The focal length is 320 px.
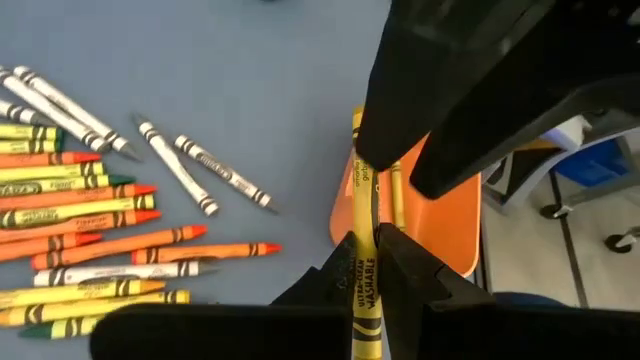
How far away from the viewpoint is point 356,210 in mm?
104

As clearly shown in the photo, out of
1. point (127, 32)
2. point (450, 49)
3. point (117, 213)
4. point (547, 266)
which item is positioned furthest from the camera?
point (547, 266)

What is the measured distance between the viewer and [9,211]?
0.558 ft

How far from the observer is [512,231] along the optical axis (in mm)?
1618

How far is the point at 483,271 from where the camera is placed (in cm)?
31.0

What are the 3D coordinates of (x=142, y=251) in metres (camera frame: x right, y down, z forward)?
(-0.106, 0.040, 0.188)

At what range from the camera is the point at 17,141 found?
0.185 meters

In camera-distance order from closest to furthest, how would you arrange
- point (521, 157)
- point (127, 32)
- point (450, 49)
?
1. point (450, 49)
2. point (127, 32)
3. point (521, 157)

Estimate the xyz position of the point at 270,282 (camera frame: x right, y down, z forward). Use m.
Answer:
(-0.036, 0.067, 0.219)

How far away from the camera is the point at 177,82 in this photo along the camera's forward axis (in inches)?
9.84

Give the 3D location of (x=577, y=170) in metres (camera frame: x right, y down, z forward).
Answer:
(1.563, -0.078, 1.967)

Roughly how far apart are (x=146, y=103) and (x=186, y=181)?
0.069 m

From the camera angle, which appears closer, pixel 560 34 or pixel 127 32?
pixel 560 34

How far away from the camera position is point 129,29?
0.250 meters

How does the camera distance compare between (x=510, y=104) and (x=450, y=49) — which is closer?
(x=450, y=49)

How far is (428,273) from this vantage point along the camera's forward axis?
0.070 m

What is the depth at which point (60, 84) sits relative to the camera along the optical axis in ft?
0.693

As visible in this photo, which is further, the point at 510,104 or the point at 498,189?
the point at 498,189

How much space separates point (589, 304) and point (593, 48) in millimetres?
2120

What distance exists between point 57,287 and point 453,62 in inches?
8.17

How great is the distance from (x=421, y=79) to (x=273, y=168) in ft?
0.624

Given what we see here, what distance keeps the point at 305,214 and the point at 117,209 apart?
0.410 ft

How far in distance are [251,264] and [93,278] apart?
0.088 metres
